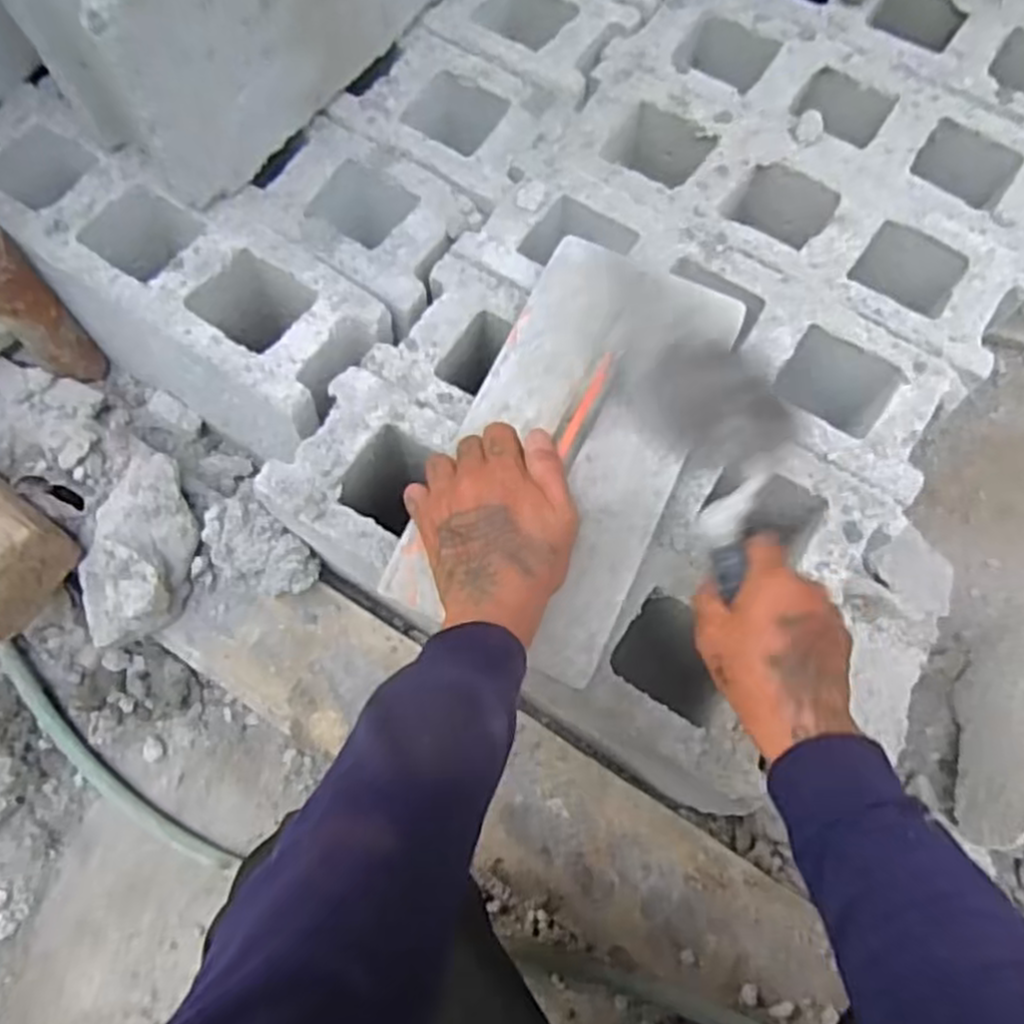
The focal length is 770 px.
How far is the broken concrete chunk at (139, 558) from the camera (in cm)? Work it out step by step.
Edge pixels: (163, 453), (105, 647)
Physical size ≈ 16.4 cm
Apparent size = √((163 − 105)² + (647 − 453)²) = 202 px
Distance = focal length × physical size / apparent size = 770 × 16.4 / 202 = 62.5 cm
